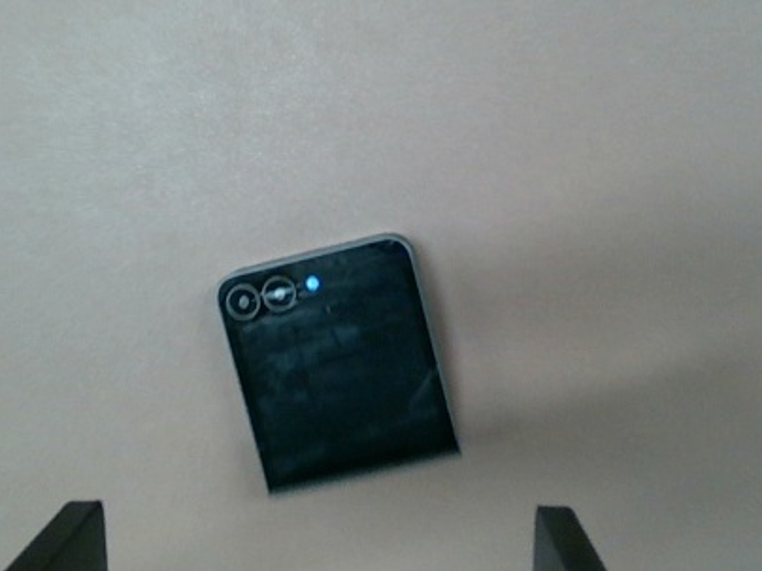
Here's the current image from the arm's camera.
width across the small black phone (cm): 7.3
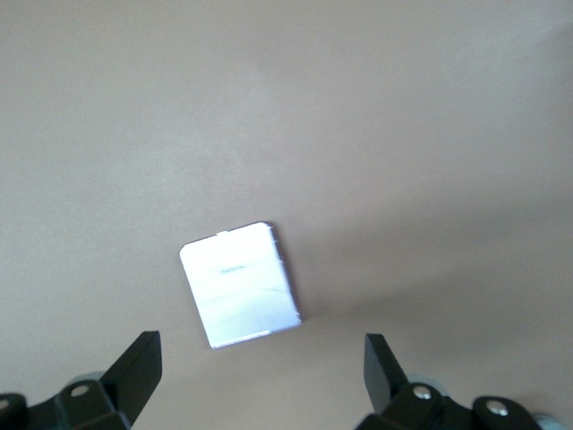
width across the phone (cm): 8.0
